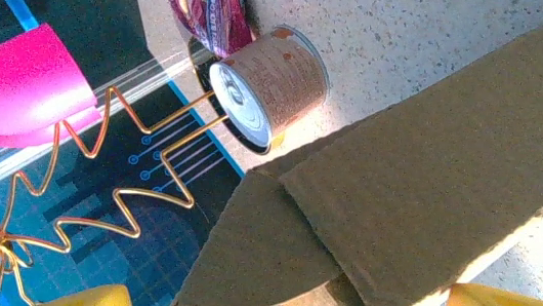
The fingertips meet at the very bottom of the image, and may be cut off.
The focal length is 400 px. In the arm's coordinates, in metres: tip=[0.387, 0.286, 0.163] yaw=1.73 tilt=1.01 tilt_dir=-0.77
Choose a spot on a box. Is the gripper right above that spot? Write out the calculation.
Box: pixel (345, 236)
Going straight down, the gripper lands at: (373, 234)
Offset right in the image ≈ -0.004 m
Offset up in the image ≈ -0.002 m
Image right, in the arm's axes = (cos(yaw), sin(yaw)) = (cos(1.73), sin(1.73)) = (-0.159, 0.987)
Image up, in the arm's axes = (-sin(yaw), cos(yaw)) = (-0.987, -0.159)
Move = offset right · image right + offset up · image up = -0.004 · (-0.159, 0.987) + (-0.002) · (-0.987, -0.159) = (0.003, -0.004) m
Target = tip + move = (0.387, 0.286) + (0.003, -0.004) = (0.390, 0.282) m
Distance to move = √(0.003² + (-0.004)²) = 0.005 m
Lined up (within 0.02 m)? 0.005 < 0.02, so yes
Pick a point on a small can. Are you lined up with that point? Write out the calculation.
Small can: pixel (270, 82)
Going straight down, the gripper lands at: (373, 234)
Offset right in the image ≈ -0.147 m
Offset up in the image ≈ -0.113 m (measured parallel to the ground, though from here the point appears above the landing spot)
Image right, in the arm's axes = (cos(yaw), sin(yaw)) = (cos(1.73), sin(1.73)) = (-0.159, 0.987)
Image up, in the arm's axes = (-sin(yaw), cos(yaw)) = (-0.987, -0.159)
Move = offset right · image right + offset up · image up = -0.147 · (-0.159, 0.987) + (-0.113) · (-0.987, -0.159) = (0.135, -0.127) m
Target = tip + move = (0.387, 0.286) + (0.135, -0.127) = (0.522, 0.159) m
Distance to move = √(0.135² + (-0.127)²) = 0.185 m
Lined up (within 0.02 m)? 0.185 ≥ 0.02, so no
